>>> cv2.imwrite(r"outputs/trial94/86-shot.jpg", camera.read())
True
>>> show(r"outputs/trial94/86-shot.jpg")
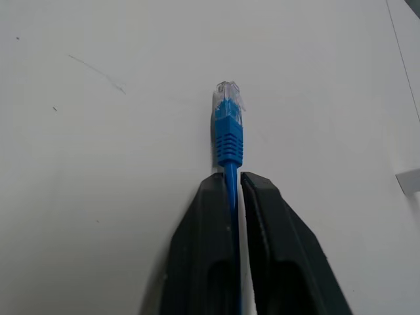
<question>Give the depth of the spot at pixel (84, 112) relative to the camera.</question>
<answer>3.3 inches.</answer>
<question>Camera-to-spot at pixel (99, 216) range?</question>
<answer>3.1 inches.</answer>
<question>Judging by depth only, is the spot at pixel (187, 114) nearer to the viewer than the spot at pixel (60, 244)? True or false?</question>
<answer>False.</answer>
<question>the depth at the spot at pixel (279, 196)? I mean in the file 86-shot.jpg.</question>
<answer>3.0 inches.</answer>
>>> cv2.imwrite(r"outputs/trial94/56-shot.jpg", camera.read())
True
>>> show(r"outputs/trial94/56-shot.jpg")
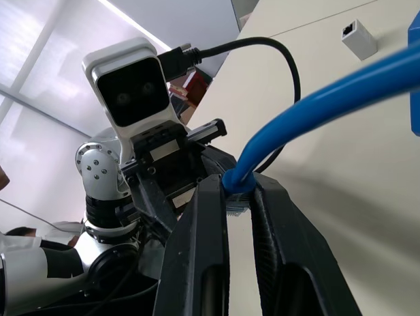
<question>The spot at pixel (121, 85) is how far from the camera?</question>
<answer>6.2 inches.</answer>
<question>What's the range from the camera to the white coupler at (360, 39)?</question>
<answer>10.1 inches.</answer>
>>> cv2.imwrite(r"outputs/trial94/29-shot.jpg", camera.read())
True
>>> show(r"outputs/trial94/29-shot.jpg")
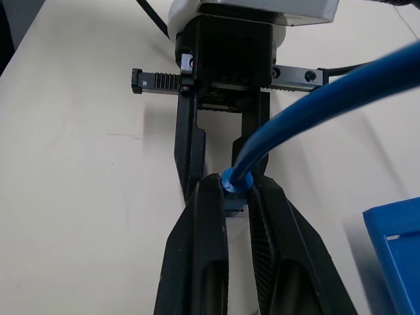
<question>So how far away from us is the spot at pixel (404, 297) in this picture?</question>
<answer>5.2 inches.</answer>
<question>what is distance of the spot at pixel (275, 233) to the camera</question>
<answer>2.6 inches.</answer>
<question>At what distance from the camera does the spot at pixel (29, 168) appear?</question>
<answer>6.4 inches.</answer>
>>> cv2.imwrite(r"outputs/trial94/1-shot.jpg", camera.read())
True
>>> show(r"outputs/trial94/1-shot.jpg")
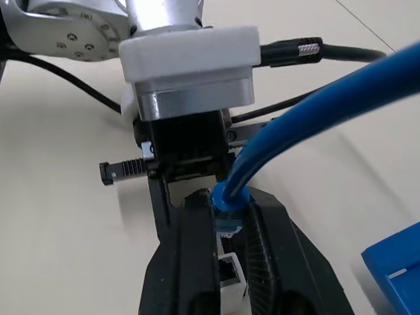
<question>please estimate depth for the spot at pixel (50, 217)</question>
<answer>8.1 inches.</answer>
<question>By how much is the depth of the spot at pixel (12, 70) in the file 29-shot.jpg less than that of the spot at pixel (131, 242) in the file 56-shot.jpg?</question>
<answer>5.0 inches.</answer>
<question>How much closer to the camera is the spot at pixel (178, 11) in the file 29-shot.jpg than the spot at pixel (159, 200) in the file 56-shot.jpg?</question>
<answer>1.4 inches.</answer>
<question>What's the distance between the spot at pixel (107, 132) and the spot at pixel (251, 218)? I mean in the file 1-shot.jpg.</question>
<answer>7.9 inches.</answer>
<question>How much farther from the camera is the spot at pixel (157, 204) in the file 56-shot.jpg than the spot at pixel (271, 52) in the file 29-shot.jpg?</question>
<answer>1.1 inches.</answer>
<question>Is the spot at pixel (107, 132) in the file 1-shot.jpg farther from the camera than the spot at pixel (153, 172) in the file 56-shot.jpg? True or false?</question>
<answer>True.</answer>
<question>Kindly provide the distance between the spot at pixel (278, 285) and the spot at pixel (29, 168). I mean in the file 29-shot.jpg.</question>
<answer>6.5 inches.</answer>
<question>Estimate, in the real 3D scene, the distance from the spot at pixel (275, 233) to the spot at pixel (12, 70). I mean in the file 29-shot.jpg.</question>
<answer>9.0 inches.</answer>
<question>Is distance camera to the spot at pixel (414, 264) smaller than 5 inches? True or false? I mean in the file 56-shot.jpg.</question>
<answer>False.</answer>
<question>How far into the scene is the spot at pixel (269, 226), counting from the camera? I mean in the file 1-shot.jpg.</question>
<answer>2.9 inches.</answer>
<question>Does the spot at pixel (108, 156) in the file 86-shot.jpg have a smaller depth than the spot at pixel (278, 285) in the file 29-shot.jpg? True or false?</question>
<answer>False.</answer>
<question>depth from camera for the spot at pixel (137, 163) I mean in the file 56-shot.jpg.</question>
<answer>6.5 inches.</answer>
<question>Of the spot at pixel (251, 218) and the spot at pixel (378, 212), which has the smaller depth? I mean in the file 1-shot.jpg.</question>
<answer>The spot at pixel (251, 218).</answer>
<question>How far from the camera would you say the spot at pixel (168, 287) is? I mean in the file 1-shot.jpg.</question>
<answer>2.4 inches.</answer>
